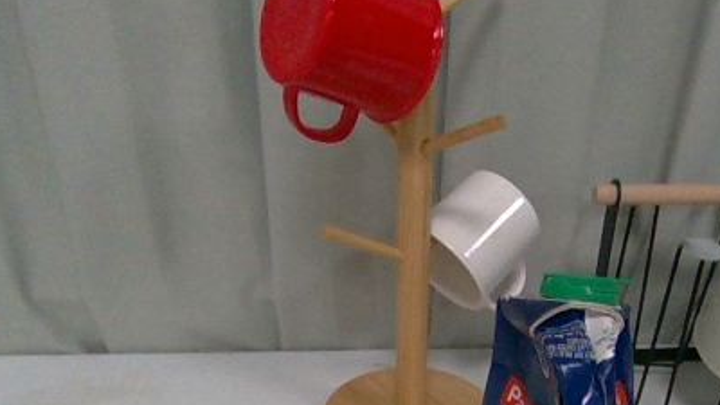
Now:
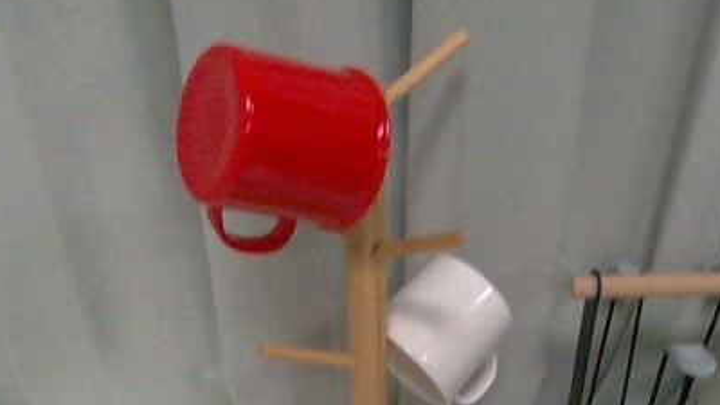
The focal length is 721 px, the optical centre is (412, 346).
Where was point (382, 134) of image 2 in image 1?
[437, 35]
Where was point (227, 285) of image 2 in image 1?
[282, 200]
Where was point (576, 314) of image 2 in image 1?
[597, 229]
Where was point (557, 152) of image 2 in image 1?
[581, 76]
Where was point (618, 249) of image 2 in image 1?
[634, 174]
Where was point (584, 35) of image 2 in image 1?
out of view
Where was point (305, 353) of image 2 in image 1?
[360, 239]
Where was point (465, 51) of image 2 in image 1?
out of view
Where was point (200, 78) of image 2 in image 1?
out of view
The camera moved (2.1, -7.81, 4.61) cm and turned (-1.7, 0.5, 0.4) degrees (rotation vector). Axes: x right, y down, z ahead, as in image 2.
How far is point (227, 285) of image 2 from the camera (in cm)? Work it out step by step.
Match in image 1: (282, 200)
Lens distortion: small
Without the rotation = (282, 200) rotated by (1.7, -0.5, -0.4) degrees = (274, 178)
Parallax in y = 178 − 285 = -107 px
Pixels from centre = 178 − 346 = -168 px
Depth = (focal length × move down − pixels from centre × move ahead) ÷ parallax = (721 × (-7.81) − (-168) × 4.61) ÷ (-107) = (-5631.01 − (-774.48)) ÷ (-107) = -4856.53 ÷ (-107) = 45.4 cm
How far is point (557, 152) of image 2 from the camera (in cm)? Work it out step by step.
Match in image 1: (581, 76)
Lens distortion: small
Without the rotation = (581, 76) rotated by (1.7, -0.5, -0.4) degrees = (574, 51)
Parallax in y = 51 − 152 = -101 px
Pixels from centre = 51 − 346 = -295 px
Depth = (focal length × move down − pixels from centre × move ahead) ÷ parallax = (721 × (-7.81) − (-295) × 4.61) ÷ (-101) = (-5631.01 − (-1359.95)) ÷ (-101) = -4271.06 ÷ (-101) = 42.3 cm
